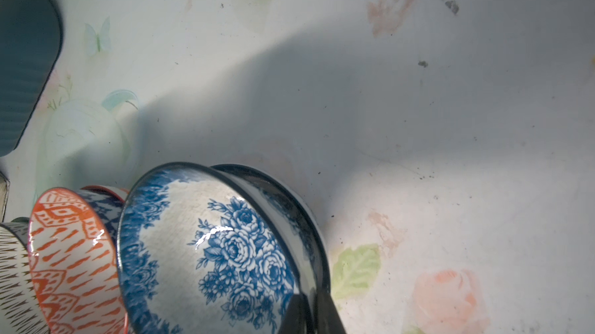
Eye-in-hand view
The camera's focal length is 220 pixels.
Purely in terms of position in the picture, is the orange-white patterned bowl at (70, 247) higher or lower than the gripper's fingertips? higher
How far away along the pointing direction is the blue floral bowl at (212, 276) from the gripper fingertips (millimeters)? 36
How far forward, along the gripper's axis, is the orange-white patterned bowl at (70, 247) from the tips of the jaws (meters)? 0.079
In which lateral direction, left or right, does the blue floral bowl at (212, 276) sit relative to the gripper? left
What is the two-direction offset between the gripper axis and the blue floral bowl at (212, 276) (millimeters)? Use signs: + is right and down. (-59, 28)
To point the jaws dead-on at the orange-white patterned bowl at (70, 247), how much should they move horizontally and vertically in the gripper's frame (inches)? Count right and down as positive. (-7.9, 1.9)
